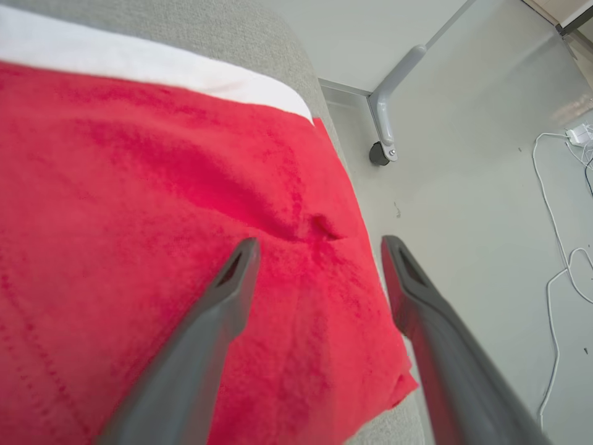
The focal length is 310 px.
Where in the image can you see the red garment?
(98, 216)

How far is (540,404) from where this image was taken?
84.2 cm

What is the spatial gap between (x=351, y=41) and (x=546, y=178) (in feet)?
4.333

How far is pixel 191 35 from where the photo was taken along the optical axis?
0.709ft

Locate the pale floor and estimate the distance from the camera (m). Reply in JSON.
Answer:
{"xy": [469, 247], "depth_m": 0.968}

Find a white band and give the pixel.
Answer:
[129, 59]

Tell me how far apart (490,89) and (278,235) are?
177.0 cm

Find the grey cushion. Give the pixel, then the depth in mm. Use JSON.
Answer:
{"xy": [277, 36], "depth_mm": 279}

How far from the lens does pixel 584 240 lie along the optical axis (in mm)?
1324

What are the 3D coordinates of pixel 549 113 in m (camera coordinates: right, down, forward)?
(1.537, -0.663, 1.747)

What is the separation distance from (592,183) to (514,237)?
3.455 ft

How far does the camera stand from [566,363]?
0.948 m

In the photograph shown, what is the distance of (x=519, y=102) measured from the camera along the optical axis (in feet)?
5.253

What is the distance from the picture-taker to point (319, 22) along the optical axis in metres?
0.597

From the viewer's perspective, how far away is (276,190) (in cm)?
15.9

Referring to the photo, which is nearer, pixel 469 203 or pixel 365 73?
pixel 365 73

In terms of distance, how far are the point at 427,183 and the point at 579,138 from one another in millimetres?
1641

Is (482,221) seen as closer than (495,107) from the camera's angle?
Yes

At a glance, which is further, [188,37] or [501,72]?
[501,72]

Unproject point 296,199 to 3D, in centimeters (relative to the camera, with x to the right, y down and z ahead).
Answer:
(0.0, -1.2, 16.4)

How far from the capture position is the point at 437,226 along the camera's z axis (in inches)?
36.95
